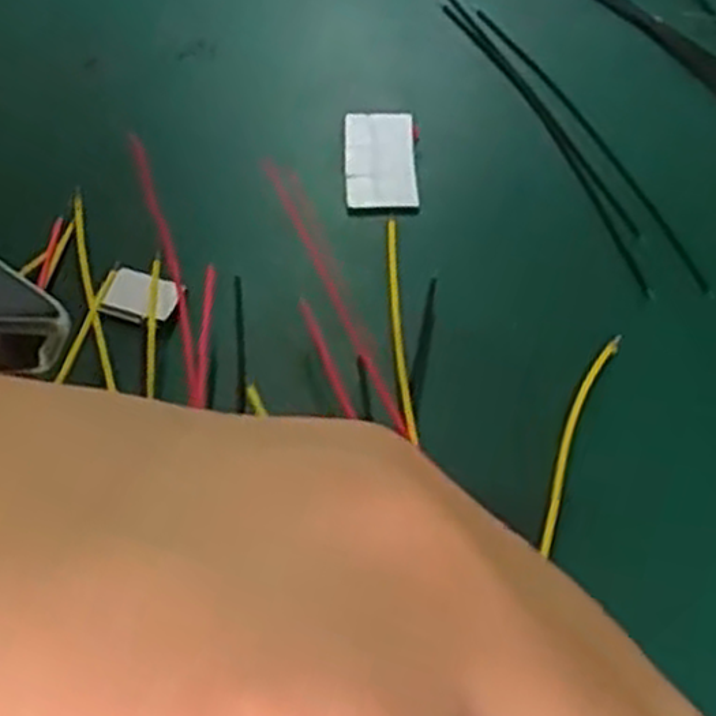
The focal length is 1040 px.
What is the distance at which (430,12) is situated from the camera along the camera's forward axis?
0.269 metres

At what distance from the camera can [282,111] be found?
340 mm

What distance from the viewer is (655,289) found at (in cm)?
20.8

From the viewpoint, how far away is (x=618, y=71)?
0.820 ft

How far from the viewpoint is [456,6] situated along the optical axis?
0.866 feet

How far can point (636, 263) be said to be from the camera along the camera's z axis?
0.214 meters

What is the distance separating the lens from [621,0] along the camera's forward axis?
269mm

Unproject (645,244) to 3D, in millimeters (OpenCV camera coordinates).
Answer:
(59, -24, 216)

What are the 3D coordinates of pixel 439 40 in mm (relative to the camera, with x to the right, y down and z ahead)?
(21, -83, 268)

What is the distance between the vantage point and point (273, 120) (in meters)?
0.345

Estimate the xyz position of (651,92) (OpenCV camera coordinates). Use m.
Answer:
(0.069, -0.063, 0.245)

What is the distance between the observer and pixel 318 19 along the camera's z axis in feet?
1.011
